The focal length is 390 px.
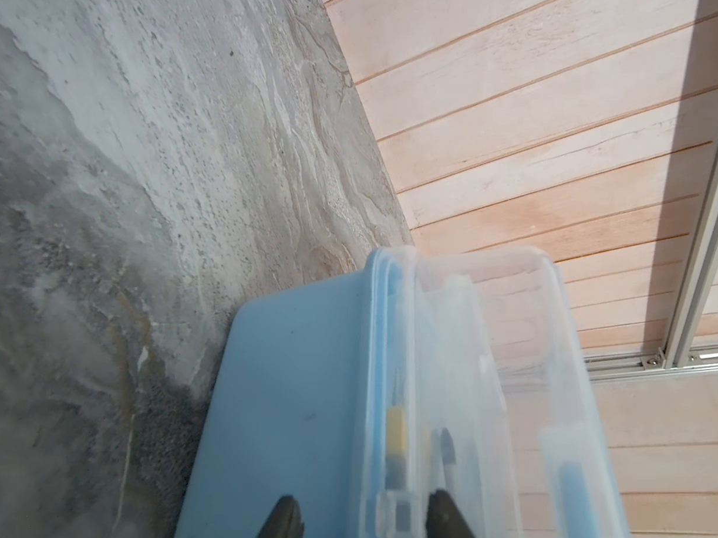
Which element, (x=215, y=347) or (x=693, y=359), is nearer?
(x=215, y=347)

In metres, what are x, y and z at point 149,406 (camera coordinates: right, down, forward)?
(-0.068, 0.042, 0.127)

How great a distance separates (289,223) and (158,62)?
0.322 ft

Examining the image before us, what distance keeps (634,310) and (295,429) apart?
0.737 metres

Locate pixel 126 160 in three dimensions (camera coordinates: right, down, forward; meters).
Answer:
(-0.080, -0.034, 0.139)

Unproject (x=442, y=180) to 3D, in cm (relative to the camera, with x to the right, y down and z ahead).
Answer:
(11.0, -10.8, 53.1)

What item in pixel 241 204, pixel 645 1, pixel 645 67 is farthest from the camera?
pixel 645 67

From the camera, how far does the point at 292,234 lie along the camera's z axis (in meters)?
0.237

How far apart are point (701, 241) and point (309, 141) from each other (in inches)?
21.07

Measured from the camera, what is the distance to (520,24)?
16.12 inches

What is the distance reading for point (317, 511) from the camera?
4.38 inches

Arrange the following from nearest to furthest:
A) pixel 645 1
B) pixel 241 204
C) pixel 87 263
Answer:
pixel 87 263
pixel 241 204
pixel 645 1

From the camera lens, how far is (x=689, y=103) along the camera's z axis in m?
0.448

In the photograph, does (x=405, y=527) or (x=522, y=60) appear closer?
(x=405, y=527)

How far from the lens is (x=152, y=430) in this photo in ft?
0.414

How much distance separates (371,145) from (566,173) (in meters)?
0.268

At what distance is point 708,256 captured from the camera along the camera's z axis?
528 millimetres

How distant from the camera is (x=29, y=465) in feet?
0.308

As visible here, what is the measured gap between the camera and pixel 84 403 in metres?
0.109

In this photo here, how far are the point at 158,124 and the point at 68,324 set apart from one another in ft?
0.264

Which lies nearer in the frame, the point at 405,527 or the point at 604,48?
the point at 405,527

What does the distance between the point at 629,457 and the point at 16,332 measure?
0.865 meters

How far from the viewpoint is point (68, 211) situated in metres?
0.117
